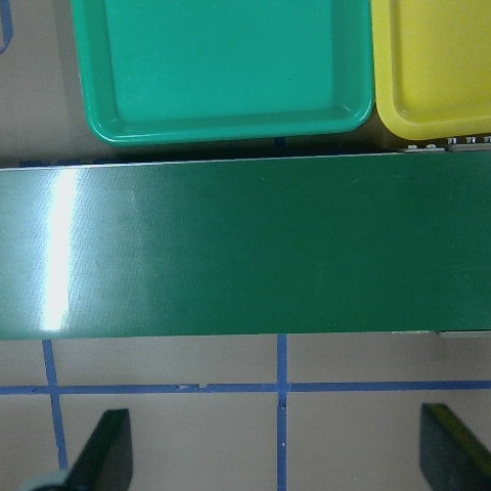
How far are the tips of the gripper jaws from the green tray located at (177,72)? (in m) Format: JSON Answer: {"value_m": 0.349}
